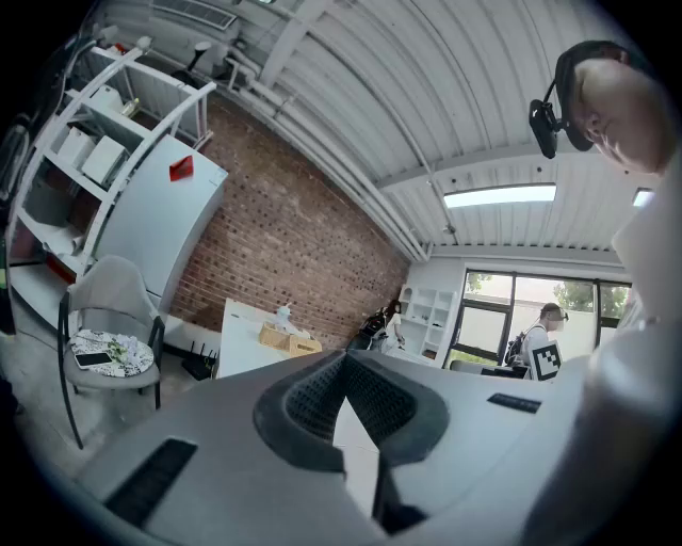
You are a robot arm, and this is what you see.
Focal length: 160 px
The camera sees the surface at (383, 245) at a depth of 280 cm.
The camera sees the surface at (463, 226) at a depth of 237 cm.
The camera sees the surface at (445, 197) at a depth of 156 cm.
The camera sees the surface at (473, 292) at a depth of 265 cm.
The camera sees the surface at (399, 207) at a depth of 254 cm.
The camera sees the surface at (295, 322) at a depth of 183 cm.
